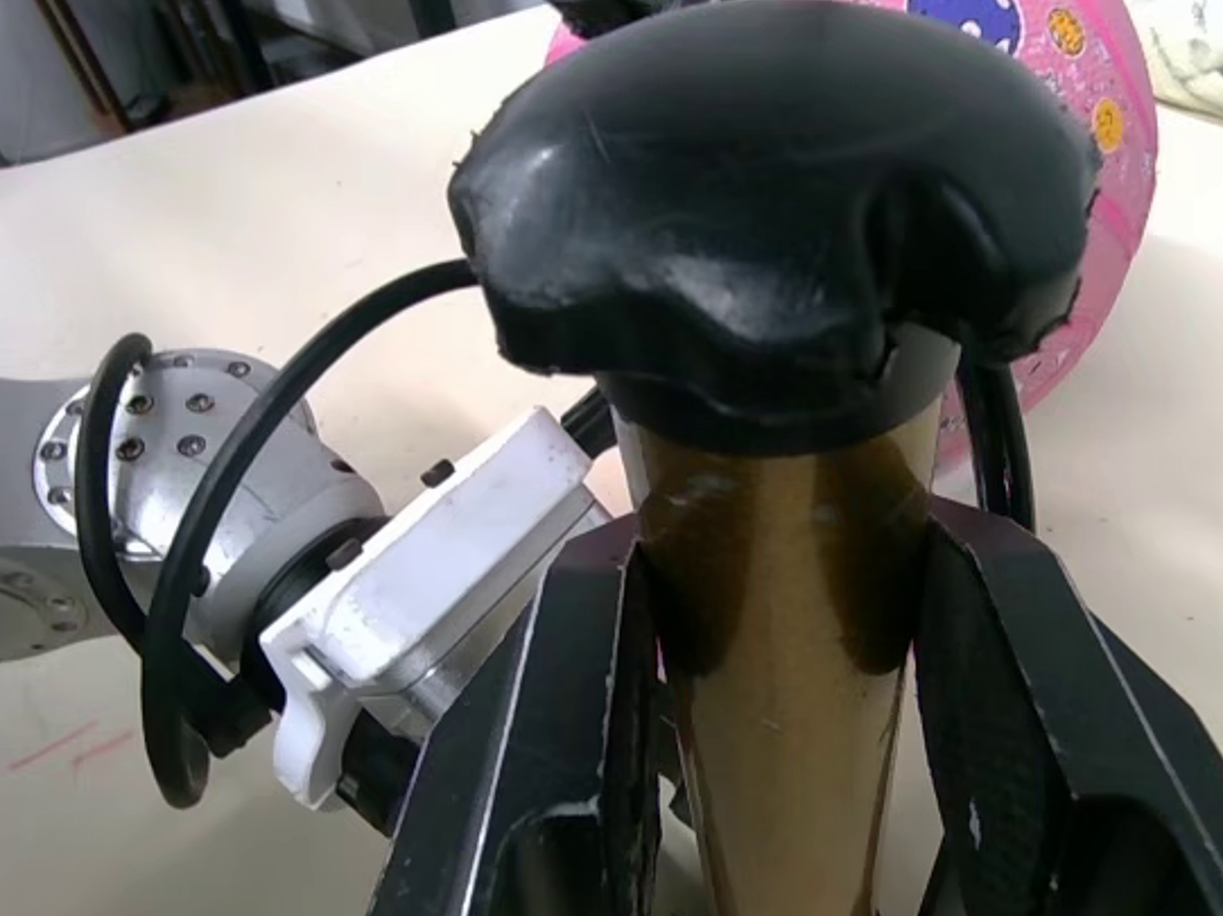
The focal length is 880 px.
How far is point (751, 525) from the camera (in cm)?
7.4
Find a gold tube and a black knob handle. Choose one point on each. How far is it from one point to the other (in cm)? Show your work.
Gold tube: at (785, 557), depth ≈ 7.6 cm
Black knob handle: at (720, 206), depth ≈ 5.9 cm
Offset in the image plane ≈ 2.6 cm
Depth offset = 7.6 - 5.9 = 1.7 cm
Straight-line distance = √(offset in the image plane² + depth offset²) = √(2.6² + 1.7²) = 3.1 cm
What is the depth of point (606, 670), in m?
0.07
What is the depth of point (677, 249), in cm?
5.9
